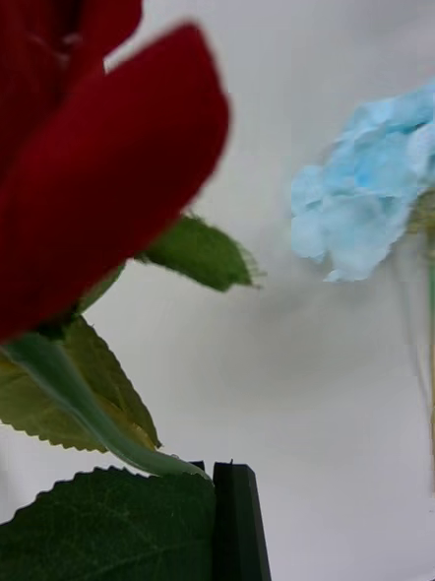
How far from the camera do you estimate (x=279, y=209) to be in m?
0.286

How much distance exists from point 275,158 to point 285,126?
0.024m

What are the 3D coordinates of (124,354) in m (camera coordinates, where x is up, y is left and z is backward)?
(-0.049, 0.071, -0.295)

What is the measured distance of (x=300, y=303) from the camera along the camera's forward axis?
0.969 feet

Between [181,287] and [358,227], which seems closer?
[358,227]

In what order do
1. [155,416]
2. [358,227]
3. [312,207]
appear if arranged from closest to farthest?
[358,227] → [312,207] → [155,416]

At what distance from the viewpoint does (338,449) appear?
312 millimetres

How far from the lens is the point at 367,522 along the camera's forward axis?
12.65 inches

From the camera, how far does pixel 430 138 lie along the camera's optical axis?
20.4 cm

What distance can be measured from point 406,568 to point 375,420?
5.31 inches

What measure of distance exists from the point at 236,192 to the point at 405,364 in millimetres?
188

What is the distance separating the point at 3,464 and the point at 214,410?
0.568ft

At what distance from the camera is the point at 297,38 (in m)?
0.271

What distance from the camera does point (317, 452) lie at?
1.022 ft

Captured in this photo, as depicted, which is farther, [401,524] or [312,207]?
[401,524]

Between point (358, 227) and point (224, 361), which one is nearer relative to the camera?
point (358, 227)

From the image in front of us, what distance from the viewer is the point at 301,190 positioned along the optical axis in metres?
0.283

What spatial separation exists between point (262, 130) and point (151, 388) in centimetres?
21.1

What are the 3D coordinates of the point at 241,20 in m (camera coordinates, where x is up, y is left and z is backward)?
(0.193, -0.017, -0.268)

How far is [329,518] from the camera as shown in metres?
0.320

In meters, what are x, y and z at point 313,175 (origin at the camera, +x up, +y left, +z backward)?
(0.083, -0.069, -0.278)

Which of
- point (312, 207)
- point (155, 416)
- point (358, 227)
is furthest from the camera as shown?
point (155, 416)

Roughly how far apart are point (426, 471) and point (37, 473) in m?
0.313
